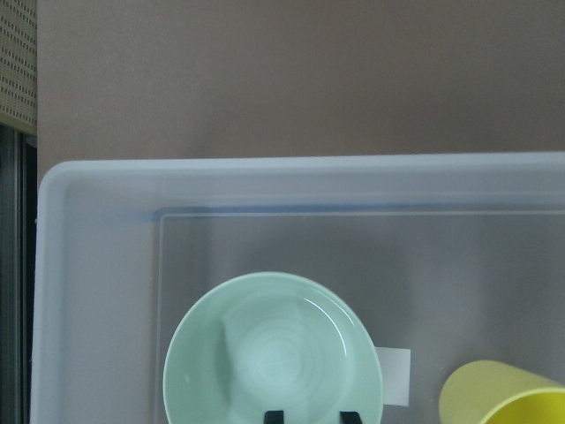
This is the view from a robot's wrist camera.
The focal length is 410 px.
1. How much distance separates the camera from the surface at (209, 205)?
approx. 28.9 cm
2. Please report the distance between the lens and the surface at (306, 390).
approx. 27.3 cm
3. For this image, determine the depth of the surface at (448, 271).
approx. 27.1 cm
4. How far is the surface at (452, 336) from where the picture was taken?
approx. 26.7 cm
5. The surface at (56, 21) — depth?
approx. 32.3 cm
6. Camera distance of the surface at (369, 215)?
approx. 28.1 cm
7. Would the surface at (180, 264) be more than 17 cm from the camera in this shot?
yes
8. For the log: distance between the surface at (209, 205) and the surface at (369, 215)?
approx. 11.1 cm
